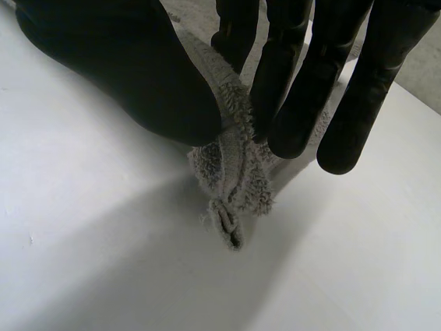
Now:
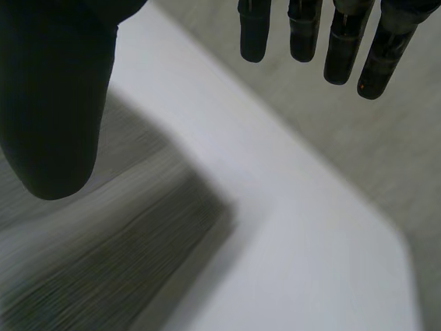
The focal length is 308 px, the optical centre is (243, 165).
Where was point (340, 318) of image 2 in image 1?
out of view
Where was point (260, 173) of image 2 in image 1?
[400, 138]
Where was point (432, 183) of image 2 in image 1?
out of view
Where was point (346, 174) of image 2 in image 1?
out of view
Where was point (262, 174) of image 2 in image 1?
[402, 139]
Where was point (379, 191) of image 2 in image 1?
out of view
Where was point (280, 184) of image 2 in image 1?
[422, 150]
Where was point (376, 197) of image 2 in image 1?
out of view
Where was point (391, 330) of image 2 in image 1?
out of view
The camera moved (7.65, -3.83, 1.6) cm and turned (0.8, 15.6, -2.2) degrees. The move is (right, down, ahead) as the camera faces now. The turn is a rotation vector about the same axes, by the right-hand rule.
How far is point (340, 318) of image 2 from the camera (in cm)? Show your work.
In image 1: out of view, so can't triangulate
Depth by eye ≈ 37.9 cm
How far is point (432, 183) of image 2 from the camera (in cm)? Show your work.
In image 1: out of view, so can't triangulate
Depth by eye ≈ 57.8 cm
